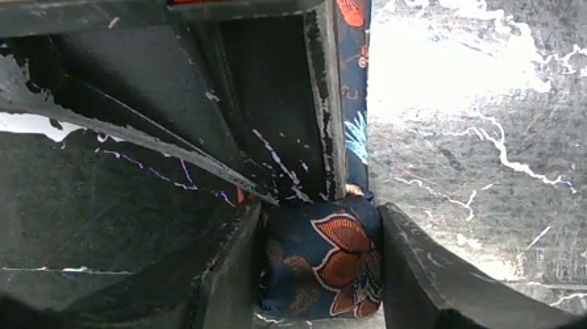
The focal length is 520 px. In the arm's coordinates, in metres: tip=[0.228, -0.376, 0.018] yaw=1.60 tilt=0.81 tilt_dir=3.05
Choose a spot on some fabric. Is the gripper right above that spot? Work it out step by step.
Fabric: at (324, 248)
Spot straight below the gripper: (317, 213)
Offset right in the image ≈ 0.000 m
Offset up in the image ≈ -0.005 m
Image right, in the arm's axes = (cos(yaw), sin(yaw)) = (cos(1.60), sin(1.60)) = (-0.029, 1.000)
Image up, in the arm's axes = (-sin(yaw), cos(yaw)) = (-1.000, -0.029)
Move = offset right * image right + offset up * image up = 0.000 * (-0.029, 1.000) + (-0.005) * (-1.000, -0.029) = (0.005, 0.000) m
New position = tip + move = (0.228, -0.376) + (0.005, 0.000) = (0.233, -0.376) m
Distance to move = sqrt(0.005^2 + 0.000^2) = 0.005 m
Lined up (within 0.02 m)? 0.005 < 0.02, so yes
